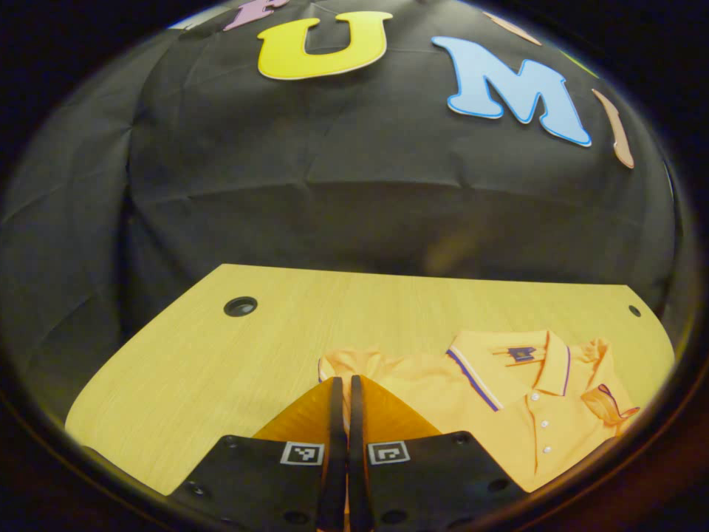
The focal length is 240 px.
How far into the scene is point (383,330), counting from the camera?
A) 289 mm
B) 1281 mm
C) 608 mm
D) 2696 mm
A

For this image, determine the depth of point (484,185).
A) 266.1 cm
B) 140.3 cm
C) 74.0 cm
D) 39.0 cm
D

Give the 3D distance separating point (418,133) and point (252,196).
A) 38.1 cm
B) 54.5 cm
A

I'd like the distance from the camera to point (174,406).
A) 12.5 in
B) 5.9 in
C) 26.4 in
B

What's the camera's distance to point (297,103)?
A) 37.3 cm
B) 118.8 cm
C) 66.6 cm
A

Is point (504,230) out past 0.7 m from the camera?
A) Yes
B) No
B

